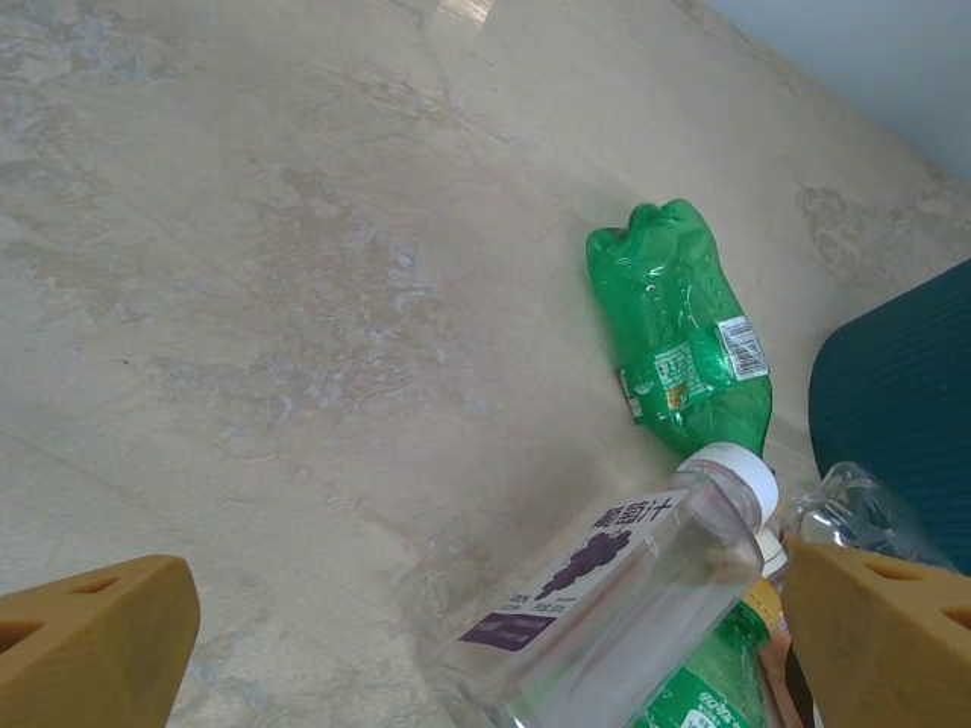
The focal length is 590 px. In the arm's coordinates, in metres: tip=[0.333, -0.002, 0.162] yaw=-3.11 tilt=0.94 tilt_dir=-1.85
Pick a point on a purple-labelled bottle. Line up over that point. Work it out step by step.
Purple-labelled bottle: at (622, 592)
Spot straight below the gripper: (327, 602)
Gap right in the image ~ 0.089 m
Gap up in the image ~ 0.003 m
Image right, in the arm's axes = (cos(yaw), sin(yaw)) = (cos(-3.11), sin(-3.11)) = (-1.000, -0.032)
Image up, in the arm's axes = (-sin(yaw), cos(yaw)) = (0.032, -1.000)
Move = gap right * image right + gap up * image up = 0.089 * (-1.000, -0.032) + 0.003 * (0.032, -1.000) = (-0.089, -0.006) m
Target = tip + move = (0.333, -0.002) + (-0.089, -0.006) = (0.244, -0.008) m
Length of the move = sqrt((-0.089)**2 + (-0.006)**2) = 0.089 m
Lined up before the move (within 0.02 m)? 0.089 >= 0.02, so no
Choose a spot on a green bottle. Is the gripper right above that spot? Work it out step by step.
Green bottle: at (675, 326)
Spot straight below the gripper: (327, 602)
Gap right in the image ~ 0.144 m
Gap up in the image ~ 0.125 m
Image right, in the arm's axes = (cos(yaw), sin(yaw)) = (cos(-3.11), sin(-3.11)) = (-1.000, -0.032)
Image up, in the arm's axes = (-sin(yaw), cos(yaw)) = (0.032, -1.000)
Move = gap right * image right + gap up * image up = 0.144 * (-1.000, -0.032) + 0.125 * (0.032, -1.000) = (-0.140, -0.130) m
Target = tip + move = (0.333, -0.002) + (-0.140, -0.130) = (0.193, -0.132) m
Length of the move = sqrt((-0.140)**2 + (-0.130)**2) = 0.191 m
Lined up (within 0.02 m)? 0.191 >= 0.02, so no
